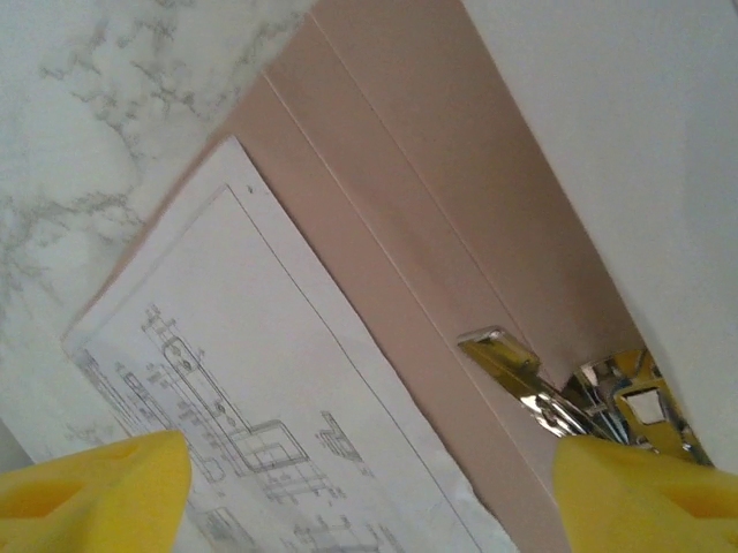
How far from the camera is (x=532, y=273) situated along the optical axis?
102mm

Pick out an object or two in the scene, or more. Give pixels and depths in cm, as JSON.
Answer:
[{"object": "metal clip", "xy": [513, 363], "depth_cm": 10.9}]

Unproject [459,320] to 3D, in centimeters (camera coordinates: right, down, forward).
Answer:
(2.3, 1.1, 11.8)

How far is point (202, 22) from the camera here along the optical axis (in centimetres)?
12.1

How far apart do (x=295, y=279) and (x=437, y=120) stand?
0.067m

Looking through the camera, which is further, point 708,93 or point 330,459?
point 330,459

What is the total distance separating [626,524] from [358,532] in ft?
0.472

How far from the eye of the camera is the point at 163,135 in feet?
0.484

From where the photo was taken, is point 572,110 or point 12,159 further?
point 12,159

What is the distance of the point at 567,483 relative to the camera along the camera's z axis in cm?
8.8

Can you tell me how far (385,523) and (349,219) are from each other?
0.402 feet

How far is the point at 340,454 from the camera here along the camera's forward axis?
17.0 cm

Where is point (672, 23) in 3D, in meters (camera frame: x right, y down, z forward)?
(0.047, -0.039, 0.069)

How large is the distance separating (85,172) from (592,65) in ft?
0.601

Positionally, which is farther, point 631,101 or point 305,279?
point 305,279

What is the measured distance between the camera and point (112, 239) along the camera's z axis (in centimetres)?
19.1

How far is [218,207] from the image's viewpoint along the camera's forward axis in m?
0.148

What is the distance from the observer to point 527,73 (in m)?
0.082
